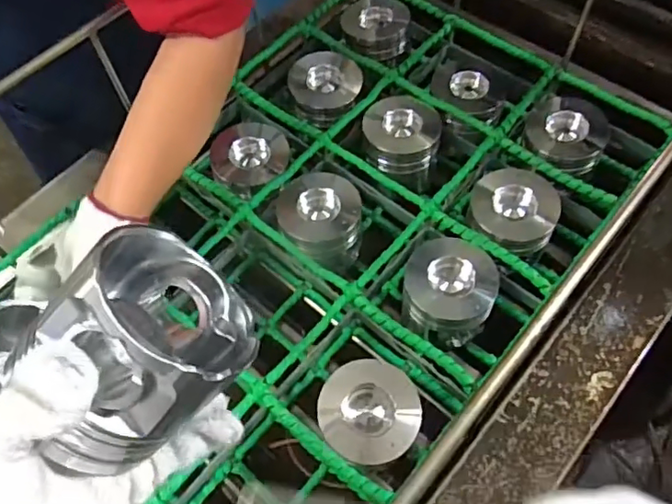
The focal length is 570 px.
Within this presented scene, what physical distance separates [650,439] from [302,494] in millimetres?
959

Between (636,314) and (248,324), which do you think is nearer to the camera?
(248,324)

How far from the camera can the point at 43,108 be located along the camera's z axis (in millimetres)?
764

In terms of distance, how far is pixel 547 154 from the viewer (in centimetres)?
69.5

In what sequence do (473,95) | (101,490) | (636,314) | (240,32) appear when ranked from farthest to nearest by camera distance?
(473,95) > (636,314) > (240,32) > (101,490)

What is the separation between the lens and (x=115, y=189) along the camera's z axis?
51.4 cm

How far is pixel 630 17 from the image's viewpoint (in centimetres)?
83.2

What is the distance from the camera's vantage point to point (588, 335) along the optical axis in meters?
0.61

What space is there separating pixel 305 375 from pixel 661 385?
99.1 cm

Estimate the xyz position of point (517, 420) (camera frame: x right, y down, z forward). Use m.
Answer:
(0.181, 0.168, 0.573)

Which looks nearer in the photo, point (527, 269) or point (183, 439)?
point (183, 439)

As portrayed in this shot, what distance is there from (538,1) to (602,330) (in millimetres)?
564

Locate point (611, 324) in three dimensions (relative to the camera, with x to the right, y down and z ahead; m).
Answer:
(0.297, 0.078, 0.619)

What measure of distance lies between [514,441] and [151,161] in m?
0.43

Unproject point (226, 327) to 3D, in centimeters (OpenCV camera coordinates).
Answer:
(-6.1, 4.2, 31.8)

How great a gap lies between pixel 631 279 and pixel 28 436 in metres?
0.61

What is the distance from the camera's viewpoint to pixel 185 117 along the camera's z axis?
0.53m

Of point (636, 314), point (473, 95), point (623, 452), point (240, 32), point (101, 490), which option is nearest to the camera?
point (101, 490)

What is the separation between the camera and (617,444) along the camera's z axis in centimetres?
126.7

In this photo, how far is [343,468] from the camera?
0.49m

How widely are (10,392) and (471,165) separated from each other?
0.52m

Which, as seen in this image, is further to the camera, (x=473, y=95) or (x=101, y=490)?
(x=473, y=95)

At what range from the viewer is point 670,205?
0.68 metres
